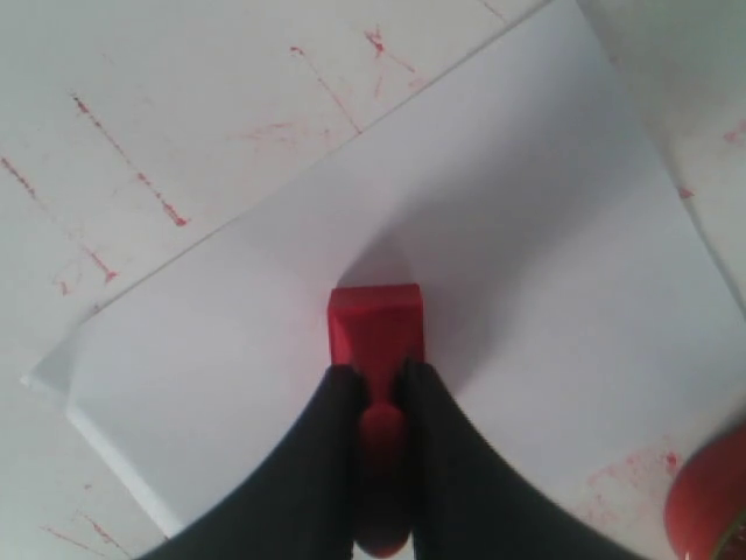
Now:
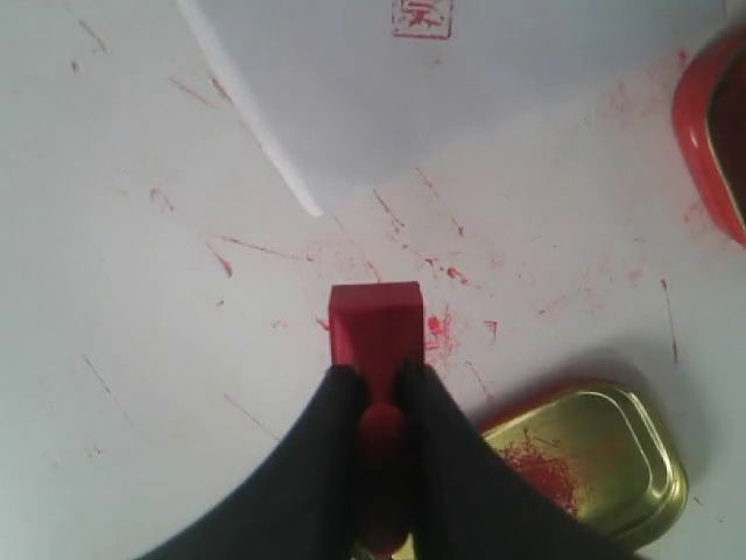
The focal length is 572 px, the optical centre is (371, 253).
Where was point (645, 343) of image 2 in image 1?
out of view
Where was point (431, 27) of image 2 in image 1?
hidden
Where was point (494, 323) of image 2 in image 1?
out of view
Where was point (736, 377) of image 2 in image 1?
out of view
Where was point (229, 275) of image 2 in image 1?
out of view
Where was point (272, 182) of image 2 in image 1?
out of view
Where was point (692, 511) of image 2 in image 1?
out of view
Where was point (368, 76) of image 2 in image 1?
hidden
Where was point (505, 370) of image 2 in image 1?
out of view
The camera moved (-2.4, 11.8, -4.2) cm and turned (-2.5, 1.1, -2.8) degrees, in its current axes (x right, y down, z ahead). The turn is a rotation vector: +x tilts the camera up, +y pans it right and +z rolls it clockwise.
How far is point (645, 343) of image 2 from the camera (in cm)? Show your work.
Same point in image 1: out of view, so can't triangulate
Depth by eye ≈ 22.3 cm
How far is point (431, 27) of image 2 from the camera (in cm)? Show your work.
Same point in image 1: hidden, so can't triangulate
Depth by eye ≈ 18.6 cm
